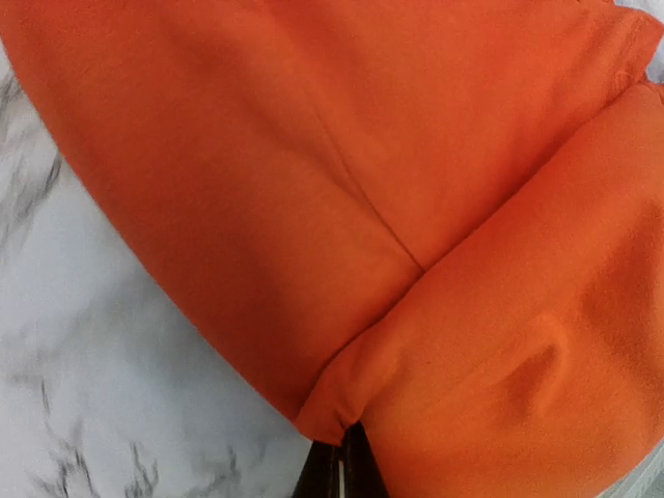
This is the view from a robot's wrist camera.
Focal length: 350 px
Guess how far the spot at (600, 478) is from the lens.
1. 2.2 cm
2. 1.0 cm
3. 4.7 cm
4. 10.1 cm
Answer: 4.
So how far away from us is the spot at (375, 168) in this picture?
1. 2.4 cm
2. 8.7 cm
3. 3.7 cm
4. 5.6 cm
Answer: 2.
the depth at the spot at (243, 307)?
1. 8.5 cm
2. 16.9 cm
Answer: 1.
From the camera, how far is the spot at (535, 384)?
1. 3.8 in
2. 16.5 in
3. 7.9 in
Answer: 1.
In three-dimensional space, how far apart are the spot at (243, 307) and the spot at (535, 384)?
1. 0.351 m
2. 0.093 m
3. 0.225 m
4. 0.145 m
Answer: 2.
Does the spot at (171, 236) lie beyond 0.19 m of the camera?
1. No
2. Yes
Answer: 1.
